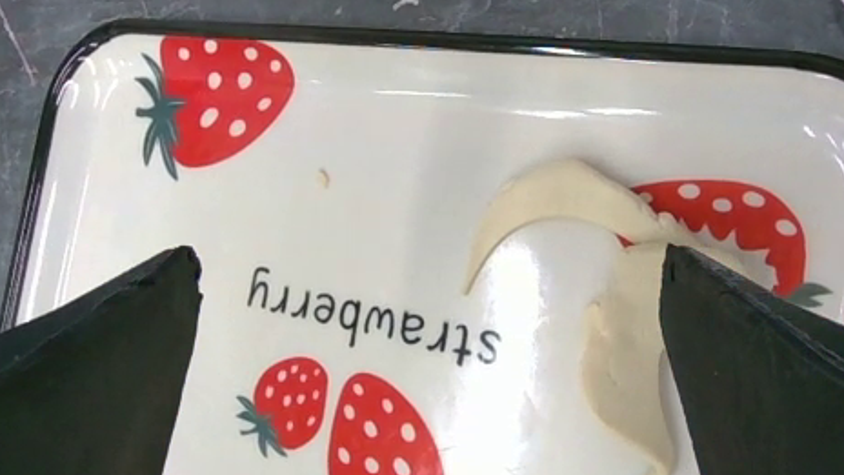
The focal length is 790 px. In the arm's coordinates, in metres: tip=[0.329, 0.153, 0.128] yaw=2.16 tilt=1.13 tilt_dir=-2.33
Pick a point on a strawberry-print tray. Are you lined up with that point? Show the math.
Strawberry-print tray: pixel (397, 470)
Spot straight below the gripper: (585, 290)
Error right in the image ≈ -0.070 m
Error up in the image ≈ -0.061 m
Image right, in the arm's axes = (cos(yaw), sin(yaw)) = (cos(2.16), sin(2.16)) = (-0.556, 0.831)
Image up, in the arm's axes = (-sin(yaw), cos(yaw)) = (-0.831, -0.556)
Move = error right * image right + error up * image up = -0.070 * (-0.556, 0.831) + (-0.061) * (-0.831, -0.556) = (0.090, -0.024) m
Target = tip + move = (0.329, 0.153) + (0.090, -0.024) = (0.419, 0.129) m
Distance to move = sqrt(0.090^2 + (-0.024)^2) = 0.093 m
Lined up (within 0.02 m)? 0.093 >= 0.02, so no
